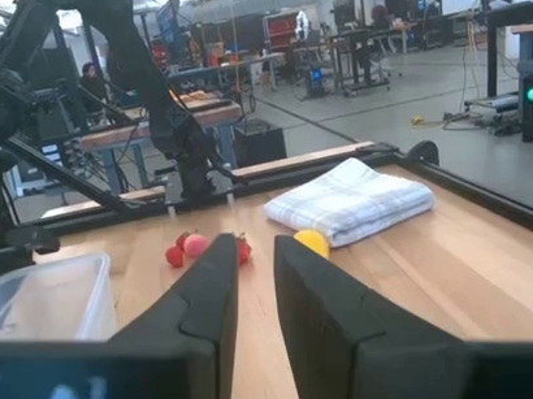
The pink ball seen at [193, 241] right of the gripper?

no

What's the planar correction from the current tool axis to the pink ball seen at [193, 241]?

48 millimetres left, then 200 millimetres down

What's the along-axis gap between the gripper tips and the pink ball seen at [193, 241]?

394 millimetres

